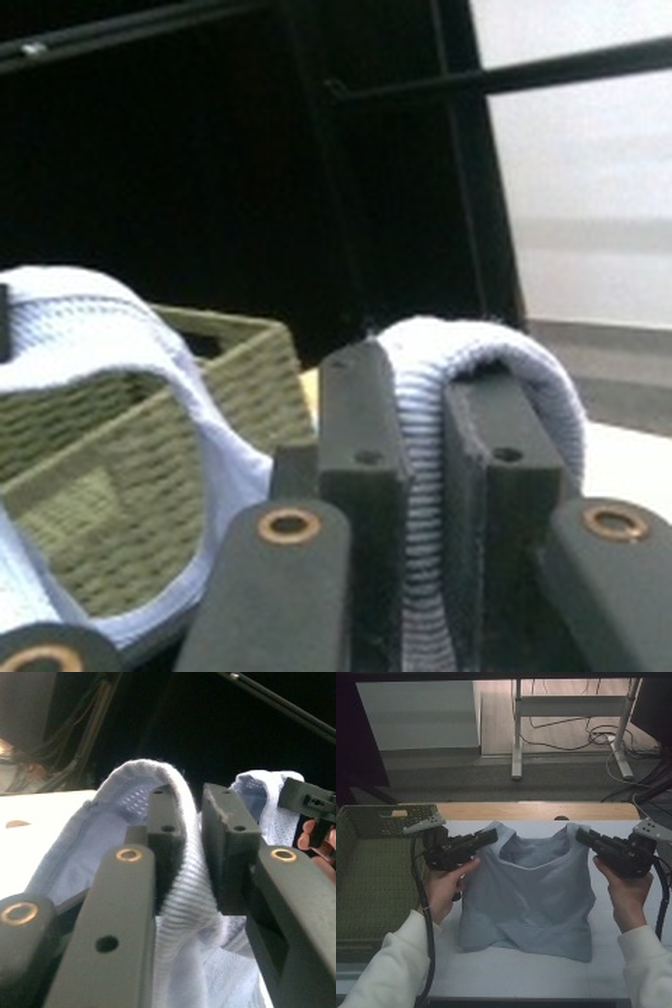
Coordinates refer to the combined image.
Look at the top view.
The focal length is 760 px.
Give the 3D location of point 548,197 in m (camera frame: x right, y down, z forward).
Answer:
(0.515, -0.334, 1.857)

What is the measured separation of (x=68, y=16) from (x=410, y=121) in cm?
61.0

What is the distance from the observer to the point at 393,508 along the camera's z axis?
0.08 m

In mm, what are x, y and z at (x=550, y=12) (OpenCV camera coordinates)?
(457, -686, 1631)

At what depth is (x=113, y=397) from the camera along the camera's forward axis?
70.5cm

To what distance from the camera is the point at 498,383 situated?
0.10 m

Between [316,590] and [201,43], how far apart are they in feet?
5.06

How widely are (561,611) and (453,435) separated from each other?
0.03 m

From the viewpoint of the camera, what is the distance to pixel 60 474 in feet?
1.35

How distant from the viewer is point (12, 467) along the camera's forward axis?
0.65 m

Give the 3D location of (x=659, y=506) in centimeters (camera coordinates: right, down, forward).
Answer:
(19.7, 10.3, 45.8)

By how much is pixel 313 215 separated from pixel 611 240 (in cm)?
73.9

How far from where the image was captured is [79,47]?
120.2cm

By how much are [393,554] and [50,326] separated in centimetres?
17.5

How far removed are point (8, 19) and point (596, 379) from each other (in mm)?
1414

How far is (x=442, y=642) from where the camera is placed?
0.300ft

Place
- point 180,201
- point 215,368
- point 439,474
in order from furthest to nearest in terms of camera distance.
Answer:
point 180,201 → point 215,368 → point 439,474

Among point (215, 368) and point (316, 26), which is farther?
point (316, 26)

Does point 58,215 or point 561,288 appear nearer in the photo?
point 58,215

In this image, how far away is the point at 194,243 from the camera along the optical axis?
59.85 inches

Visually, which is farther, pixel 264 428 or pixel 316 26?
pixel 316 26

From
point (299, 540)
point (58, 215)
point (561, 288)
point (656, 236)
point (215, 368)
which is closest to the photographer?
point (299, 540)

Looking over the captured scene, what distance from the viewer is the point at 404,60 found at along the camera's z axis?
1362mm
